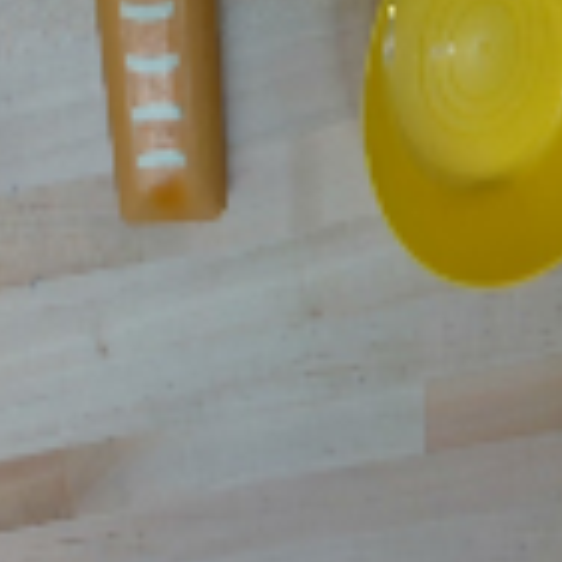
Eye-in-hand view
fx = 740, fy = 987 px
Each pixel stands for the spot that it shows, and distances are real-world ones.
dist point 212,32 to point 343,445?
18.5 cm.

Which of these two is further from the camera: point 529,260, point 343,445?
Point 343,445.

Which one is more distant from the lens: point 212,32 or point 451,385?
Point 451,385.

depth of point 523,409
40.1 cm.

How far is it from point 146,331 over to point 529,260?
18.8 cm.

